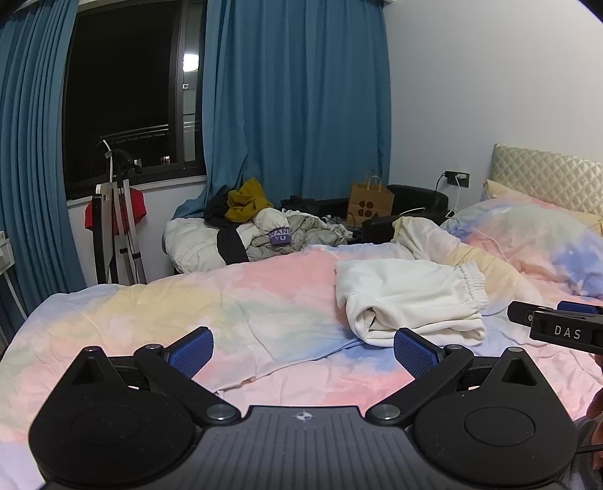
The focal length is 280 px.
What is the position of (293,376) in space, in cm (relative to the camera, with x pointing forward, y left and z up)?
(45.0, 2.3, -19.6)

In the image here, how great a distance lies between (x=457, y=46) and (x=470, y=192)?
1.07m

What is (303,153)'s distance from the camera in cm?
190.1

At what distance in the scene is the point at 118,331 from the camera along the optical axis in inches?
20.13

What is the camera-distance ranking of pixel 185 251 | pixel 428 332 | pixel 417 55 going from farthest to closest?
pixel 417 55 → pixel 185 251 → pixel 428 332

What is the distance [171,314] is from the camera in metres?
0.60

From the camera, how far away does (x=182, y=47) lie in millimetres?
1510

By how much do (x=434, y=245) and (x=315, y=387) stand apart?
2.162ft

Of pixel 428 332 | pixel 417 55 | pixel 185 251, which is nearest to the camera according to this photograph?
pixel 428 332

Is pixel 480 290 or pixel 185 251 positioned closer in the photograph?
pixel 480 290

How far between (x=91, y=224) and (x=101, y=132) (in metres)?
0.74

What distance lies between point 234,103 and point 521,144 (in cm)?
178.0

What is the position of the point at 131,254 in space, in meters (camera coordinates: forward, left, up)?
(1.433, 1.021, 0.029)

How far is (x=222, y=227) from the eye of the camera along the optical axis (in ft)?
4.78

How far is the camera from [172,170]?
68.41 inches

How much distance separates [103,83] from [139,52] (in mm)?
354

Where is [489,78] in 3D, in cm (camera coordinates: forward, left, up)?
(122.5, -115.2, 113.8)

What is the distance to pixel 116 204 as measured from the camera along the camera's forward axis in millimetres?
1263

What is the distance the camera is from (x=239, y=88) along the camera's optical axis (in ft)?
5.11

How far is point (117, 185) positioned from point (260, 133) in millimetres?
972

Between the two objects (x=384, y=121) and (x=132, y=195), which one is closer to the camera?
(x=132, y=195)

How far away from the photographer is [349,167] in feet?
6.78

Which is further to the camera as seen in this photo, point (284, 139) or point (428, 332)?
point (284, 139)
